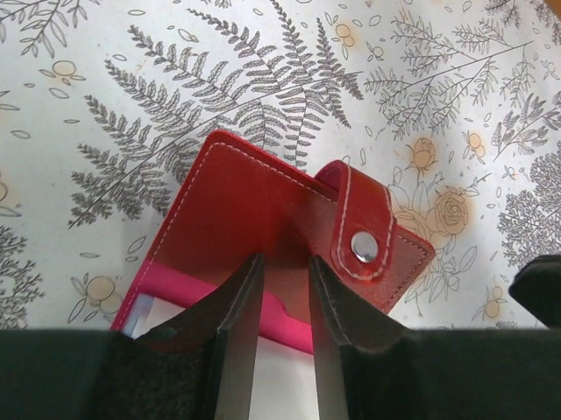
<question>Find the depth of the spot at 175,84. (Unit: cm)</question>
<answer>17.1</answer>
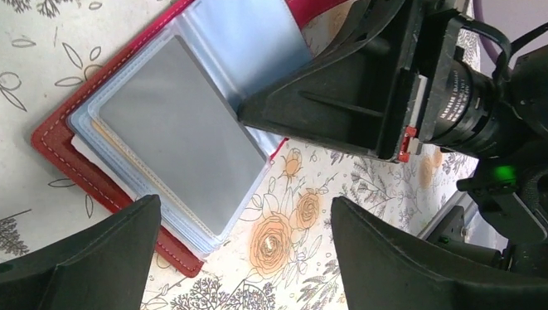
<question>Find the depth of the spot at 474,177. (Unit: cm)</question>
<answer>27.6</answer>
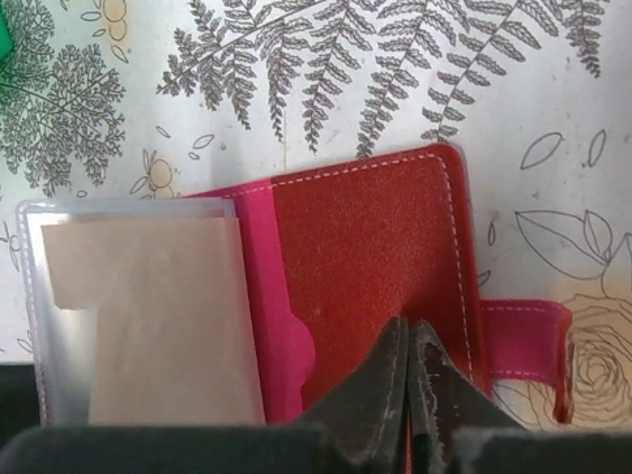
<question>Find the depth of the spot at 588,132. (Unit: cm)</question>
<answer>12.8</answer>
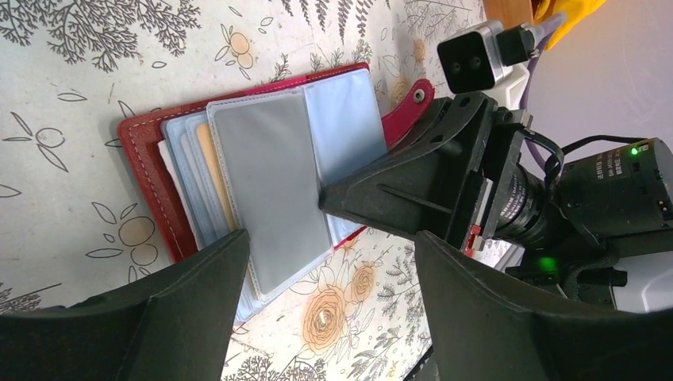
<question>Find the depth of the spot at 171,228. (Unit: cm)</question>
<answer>13.5</answer>
